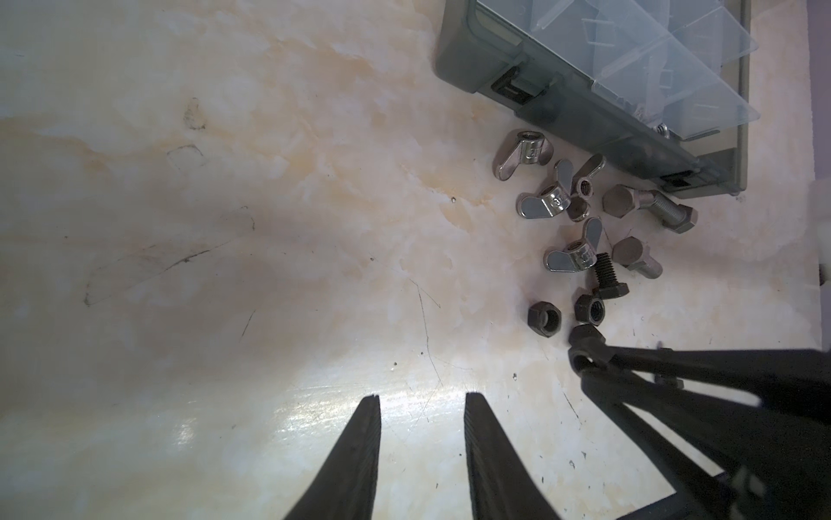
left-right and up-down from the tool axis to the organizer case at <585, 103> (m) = right by 0.106, then up by 0.083
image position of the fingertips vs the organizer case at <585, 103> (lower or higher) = lower
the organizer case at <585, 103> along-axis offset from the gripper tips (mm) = 139
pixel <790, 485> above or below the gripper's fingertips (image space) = below
